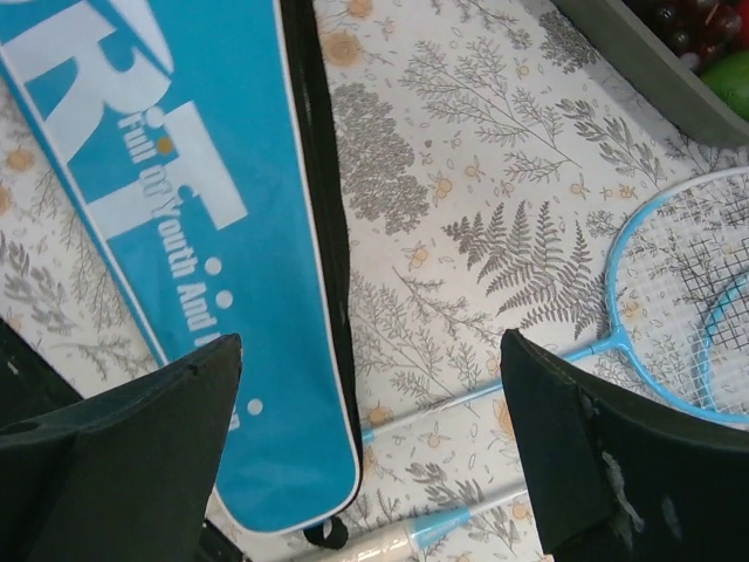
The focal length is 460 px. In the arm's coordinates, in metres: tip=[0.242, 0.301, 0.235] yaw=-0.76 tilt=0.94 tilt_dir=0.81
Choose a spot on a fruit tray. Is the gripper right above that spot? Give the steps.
Fruit tray: pixel (614, 29)
Where the gripper would land: (374, 330)
Offset right in the picture ≈ 0.180 m
Offset up in the picture ≈ 0.226 m
Picture right, in the arm's axes = (cos(yaw), sin(yaw)) = (cos(-0.76), sin(-0.76)) = (0.725, -0.689)
Picture up, in the arm's axes = (-sin(yaw), cos(yaw)) = (0.689, 0.725)
Move = offset right * picture right + offset up * picture up = 0.180 * (0.725, -0.689) + 0.226 * (0.689, 0.725) = (0.286, 0.040) m
New position = tip + move = (0.242, 0.301) + (0.286, 0.040) = (0.528, 0.341) m
Length of the move = sqrt(0.286^2 + 0.040^2) = 0.289 m
Lined up (within 0.02 m)? 0.289 >= 0.02, so no
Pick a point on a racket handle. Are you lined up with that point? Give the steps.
Racket handle: pixel (389, 543)
Where the gripper would land: (374, 330)
Offset right in the picture ≈ 0.011 m
Offset up in the picture ≈ -0.160 m
Picture right, in the arm's axes = (cos(yaw), sin(yaw)) = (cos(-0.76), sin(-0.76)) = (0.725, -0.689)
Picture up, in the arm's axes = (-sin(yaw), cos(yaw)) = (0.689, 0.725)
Move = offset right * picture right + offset up * picture up = 0.011 * (0.725, -0.689) + (-0.160) * (0.689, 0.725) = (-0.102, -0.124) m
New position = tip + move = (0.242, 0.301) + (-0.102, -0.124) = (0.140, 0.177) m
Length of the move = sqrt((-0.102)^2 + (-0.124)^2) = 0.161 m
Lined up (within 0.02 m)? 0.161 >= 0.02, so no
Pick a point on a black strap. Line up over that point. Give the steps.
Black strap: pixel (336, 539)
Where the gripper would land: (374, 330)
Offset right in the picture ≈ -0.028 m
Offset up in the picture ≈ -0.158 m
Picture right, in the arm's axes = (cos(yaw), sin(yaw)) = (cos(-0.76), sin(-0.76)) = (0.725, -0.689)
Picture up, in the arm's axes = (-sin(yaw), cos(yaw)) = (0.689, 0.725)
Move = offset right * picture right + offset up * picture up = -0.028 * (0.725, -0.689) + (-0.158) * (0.689, 0.725) = (-0.129, -0.095) m
New position = tip + move = (0.242, 0.301) + (-0.129, -0.095) = (0.113, 0.206) m
Length of the move = sqrt((-0.129)^2 + (-0.095)^2) = 0.160 m
Lined up to begin with (within 0.02 m)? 0.160 >= 0.02, so no
